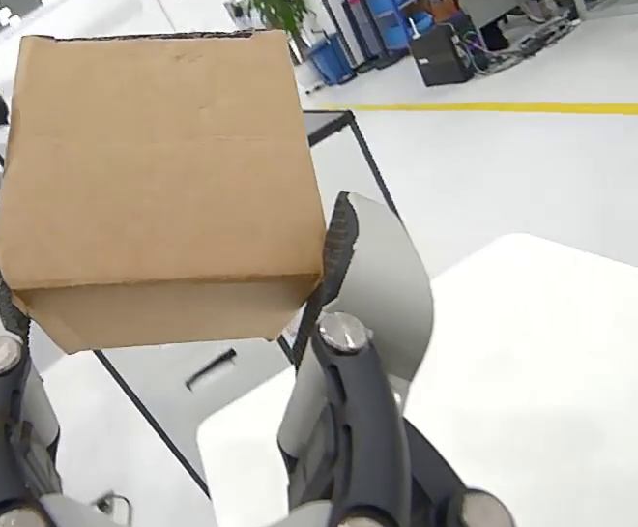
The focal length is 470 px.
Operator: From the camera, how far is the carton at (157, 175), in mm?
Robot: 111
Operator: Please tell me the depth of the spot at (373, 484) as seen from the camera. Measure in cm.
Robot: 7.7
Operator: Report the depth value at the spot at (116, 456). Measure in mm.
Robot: 1897
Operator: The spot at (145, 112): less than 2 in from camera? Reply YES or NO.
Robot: NO.
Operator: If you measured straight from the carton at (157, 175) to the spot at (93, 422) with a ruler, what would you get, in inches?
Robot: 97.8
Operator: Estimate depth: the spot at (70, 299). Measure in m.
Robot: 0.103
